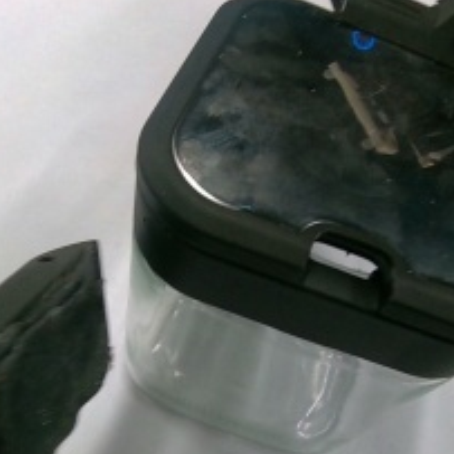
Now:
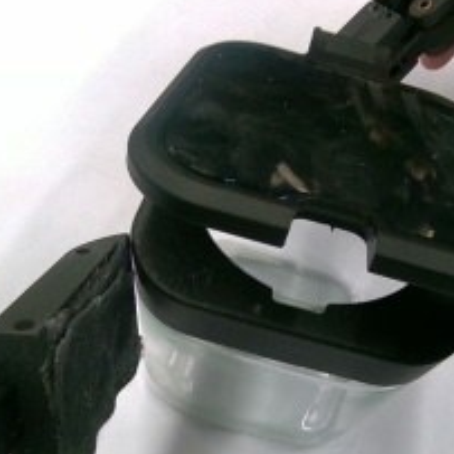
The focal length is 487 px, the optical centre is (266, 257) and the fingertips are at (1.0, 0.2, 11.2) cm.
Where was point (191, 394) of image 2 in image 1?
[175, 386]
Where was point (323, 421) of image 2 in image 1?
[322, 428]
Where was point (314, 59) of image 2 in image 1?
[350, 21]
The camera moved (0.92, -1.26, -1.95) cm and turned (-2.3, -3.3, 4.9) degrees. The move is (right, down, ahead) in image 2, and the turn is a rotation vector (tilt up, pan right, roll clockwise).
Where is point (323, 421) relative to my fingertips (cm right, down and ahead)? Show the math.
Match in image 1: (322, 428)
Lens distortion: small
With the camera's turn undone = (322, 428) rotated by (2.3, 3.3, -4.9) degrees = (363, 401)
Parallax in x = 363 - 323 = 40 px
Pixels from centre = 363 - 266 = 97 px
Depth = (focal length · move right - pixels from centre · move ahead) / parallax = (487 · 0.92 - 97 · (-1.95)) / 40 = (448.04 - (-189.15)) / 40 = 637.19 / 40 = 15.9 cm
Right of the camera = (x - centre x) · depth / focal length = (323 - 266) · 15.9 / 487 = 1.9 cm
Down from the camera = (y - centre y) · depth / focal length = (421 - 257) · 15.9 / 487 = 5.4 cm
Offset = (right, down, depth) - fingertips = (1.9, 5.4, 15.9) - (1.0, 0.2, 11.2) = (0.9, 5.2, 4.7) cm
Would the fingertips close on that exact spot? no
